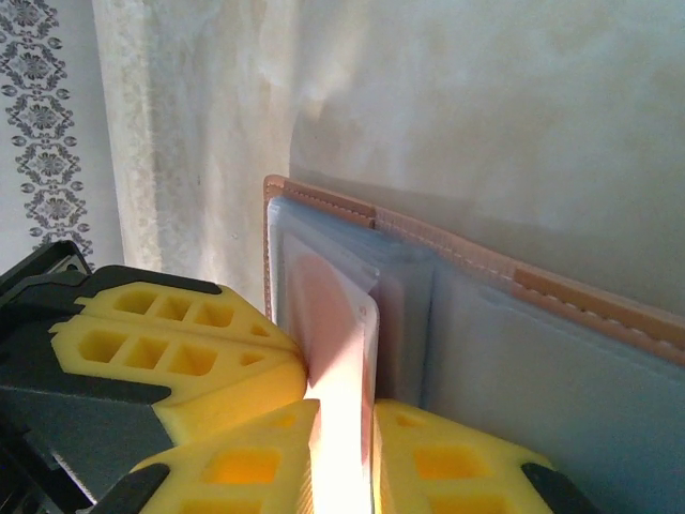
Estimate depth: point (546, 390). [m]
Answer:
I'd say 0.076 metres.
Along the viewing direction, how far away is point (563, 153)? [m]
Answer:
Close to 0.068 metres.
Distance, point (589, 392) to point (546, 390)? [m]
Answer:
Roughly 0.008 metres in a straight line.
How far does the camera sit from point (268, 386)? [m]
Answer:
It's about 0.111 metres away.
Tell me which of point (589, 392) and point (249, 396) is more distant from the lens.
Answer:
It's point (249, 396).
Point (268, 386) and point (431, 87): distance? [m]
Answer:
My estimate is 0.083 metres.
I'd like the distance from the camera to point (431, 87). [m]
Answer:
The depth is 0.089 metres.
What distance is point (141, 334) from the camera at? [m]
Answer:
Close to 0.110 metres.
